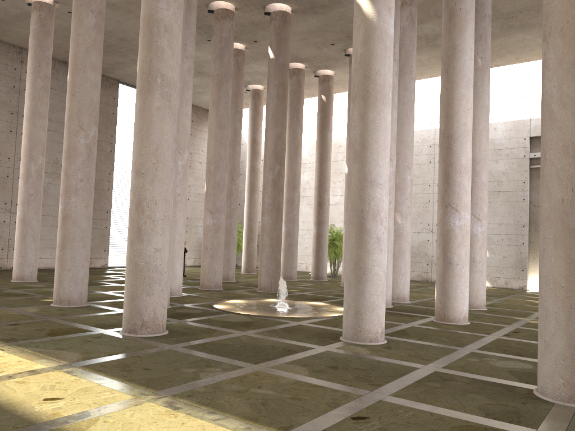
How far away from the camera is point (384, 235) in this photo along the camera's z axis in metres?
9.38

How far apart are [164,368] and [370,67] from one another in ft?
21.2

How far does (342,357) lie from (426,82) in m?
22.7

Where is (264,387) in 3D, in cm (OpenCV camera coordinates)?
(-29, 213, 616)

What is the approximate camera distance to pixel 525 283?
23613 mm

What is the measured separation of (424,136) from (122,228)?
17.7 m

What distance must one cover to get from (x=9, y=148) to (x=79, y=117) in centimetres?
1316

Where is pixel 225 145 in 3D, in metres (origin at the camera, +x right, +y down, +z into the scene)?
(-2.26, -2.57, 18.15)

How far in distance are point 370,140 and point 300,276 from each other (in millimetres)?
18316

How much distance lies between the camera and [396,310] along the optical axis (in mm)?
14278

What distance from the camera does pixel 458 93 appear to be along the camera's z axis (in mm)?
12344

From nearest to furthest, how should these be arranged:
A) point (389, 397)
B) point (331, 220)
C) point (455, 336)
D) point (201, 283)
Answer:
point (389, 397) → point (455, 336) → point (201, 283) → point (331, 220)

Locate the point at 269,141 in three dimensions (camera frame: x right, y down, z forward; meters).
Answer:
(-0.66, -2.68, 18.06)

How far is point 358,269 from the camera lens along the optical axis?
9.26 m

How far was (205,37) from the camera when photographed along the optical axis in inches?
849

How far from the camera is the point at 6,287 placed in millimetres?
15850

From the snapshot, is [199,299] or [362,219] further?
[199,299]

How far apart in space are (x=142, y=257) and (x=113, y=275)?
14.6 metres

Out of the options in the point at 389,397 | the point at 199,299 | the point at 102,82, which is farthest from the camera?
the point at 102,82

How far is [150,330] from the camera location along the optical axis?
906cm

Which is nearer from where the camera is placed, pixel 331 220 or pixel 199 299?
pixel 199 299

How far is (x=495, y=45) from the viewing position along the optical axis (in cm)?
2106

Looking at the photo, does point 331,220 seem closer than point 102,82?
No
